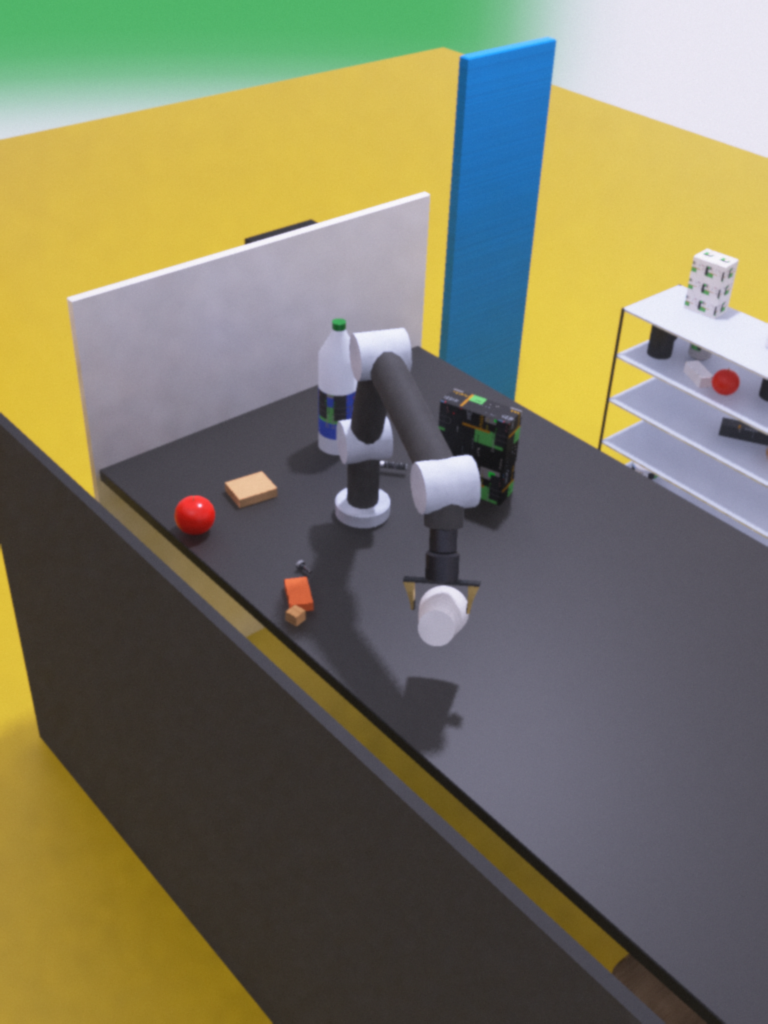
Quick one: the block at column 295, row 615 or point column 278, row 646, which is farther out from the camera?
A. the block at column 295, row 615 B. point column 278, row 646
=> B
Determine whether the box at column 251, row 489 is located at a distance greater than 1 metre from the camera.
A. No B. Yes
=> B
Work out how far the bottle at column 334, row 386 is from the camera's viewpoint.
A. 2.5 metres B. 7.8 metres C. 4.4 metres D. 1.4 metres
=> A
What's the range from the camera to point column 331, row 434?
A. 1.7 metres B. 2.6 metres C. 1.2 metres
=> B
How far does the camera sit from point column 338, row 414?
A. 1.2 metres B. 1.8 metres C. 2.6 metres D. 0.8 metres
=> C
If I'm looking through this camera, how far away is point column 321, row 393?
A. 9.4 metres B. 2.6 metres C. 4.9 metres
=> B
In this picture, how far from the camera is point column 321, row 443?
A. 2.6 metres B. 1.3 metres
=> A
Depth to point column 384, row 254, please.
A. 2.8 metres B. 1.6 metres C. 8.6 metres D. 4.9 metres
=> A
